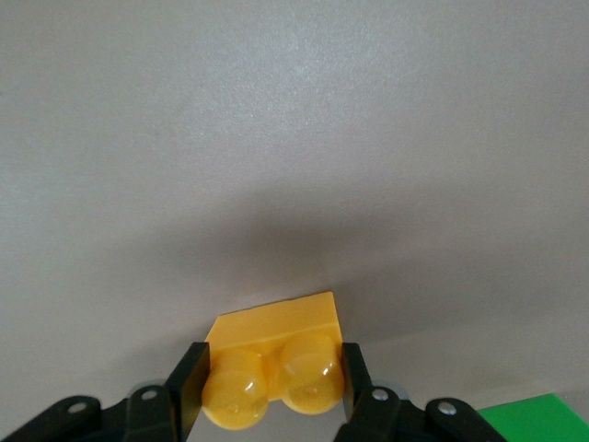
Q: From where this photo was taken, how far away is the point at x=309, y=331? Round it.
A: Maybe 15 cm.
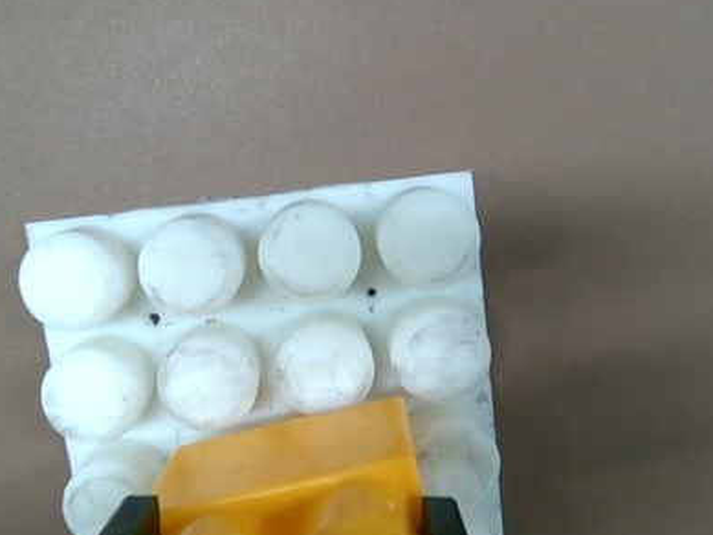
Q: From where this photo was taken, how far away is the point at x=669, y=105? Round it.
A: Maybe 21 cm.
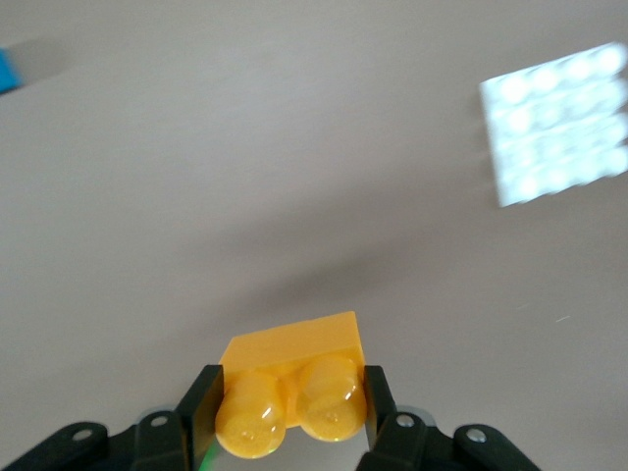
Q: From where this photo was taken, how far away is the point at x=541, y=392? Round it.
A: Maybe 46 cm.
